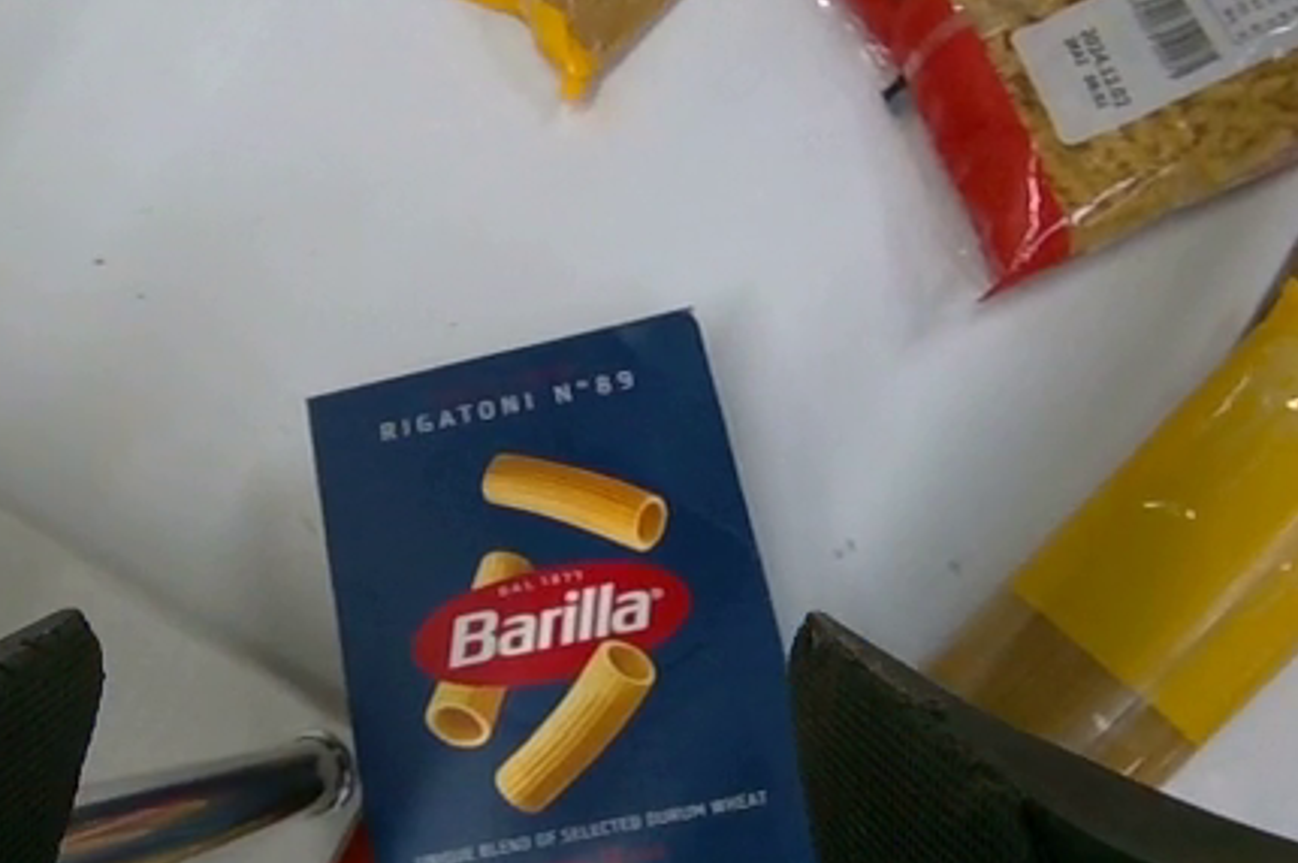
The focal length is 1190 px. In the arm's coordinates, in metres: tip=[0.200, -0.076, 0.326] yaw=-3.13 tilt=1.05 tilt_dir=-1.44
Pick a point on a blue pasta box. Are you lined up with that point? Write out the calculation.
Blue pasta box: at (553, 598)
Where the gripper would land if lowered vertically: (615, 667)
Offset right in the image ~ -0.020 m
Offset up in the image ~ 0.021 m
Image right, in the arm's axes = (cos(yaw), sin(yaw)) = (cos(-3.13), sin(-3.13)) = (-1.000, -0.012)
Image up, in the arm's axes = (-sin(yaw), cos(yaw)) = (0.012, -1.000)
Move = offset right * image right + offset up * image up = -0.020 * (-1.000, -0.012) + 0.021 * (0.012, -1.000) = (0.020, -0.021) m
New position = tip + move = (0.200, -0.076) + (0.020, -0.021) = (0.220, -0.097) m
Length of the move = sqrt(0.020**2 + (-0.021)**2) = 0.029 m
Lined up (within 0.02 m)? 0.029 >= 0.02, so no
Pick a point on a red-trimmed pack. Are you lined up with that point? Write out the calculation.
Red-trimmed pack: at (1130, 10)
Where the gripper would land if lowered vertically: (615, 667)
Offset right in the image ~ 0.176 m
Offset up in the image ~ 0.223 m
Image right, in the arm's axes = (cos(yaw), sin(yaw)) = (cos(-3.13), sin(-3.13)) = (-1.000, -0.012)
Image up, in the arm's axes = (-sin(yaw), cos(yaw)) = (0.012, -1.000)
Move = offset right * image right + offset up * image up = 0.176 * (-1.000, -0.012) + 0.223 * (0.012, -1.000) = (-0.173, -0.225) m
New position = tip + move = (0.200, -0.076) + (-0.173, -0.225) = (0.027, -0.301) m
Length of the move = sqrt((-0.173)**2 + (-0.225)**2) = 0.284 m
Lined up (within 0.02 m)? 0.284 >= 0.02, so no
